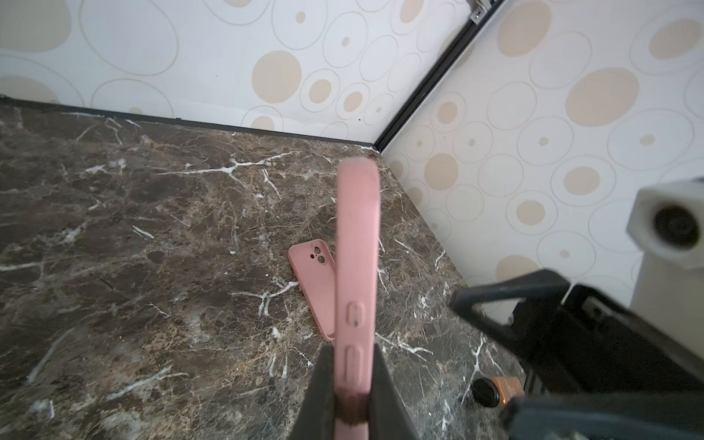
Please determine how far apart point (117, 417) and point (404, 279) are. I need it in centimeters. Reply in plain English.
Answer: Straight line: 44.8 cm.
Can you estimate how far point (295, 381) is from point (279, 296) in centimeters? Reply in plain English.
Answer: They're about 10.4 cm apart.
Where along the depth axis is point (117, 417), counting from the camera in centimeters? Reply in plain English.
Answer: 21.5 cm.
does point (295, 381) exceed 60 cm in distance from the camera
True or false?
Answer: False.
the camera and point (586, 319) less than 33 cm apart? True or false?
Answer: True.
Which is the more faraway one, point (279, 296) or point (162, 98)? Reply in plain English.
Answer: The more distant is point (162, 98).
